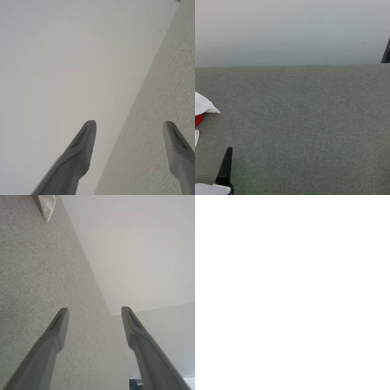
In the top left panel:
The spot at 62,190 sits 7.2 centimetres from the camera.
The spot at 187,164 lies at roughly 7.5 centimetres from the camera.
From the viewpoint of this photo, the spot at 137,15 is 54.7 centimetres away.
Relative to the camera, the spot at 134,163 sits at a depth of 33.2 centimetres.
Relative to the camera, the spot at 148,31 sits at a depth of 56.6 centimetres.
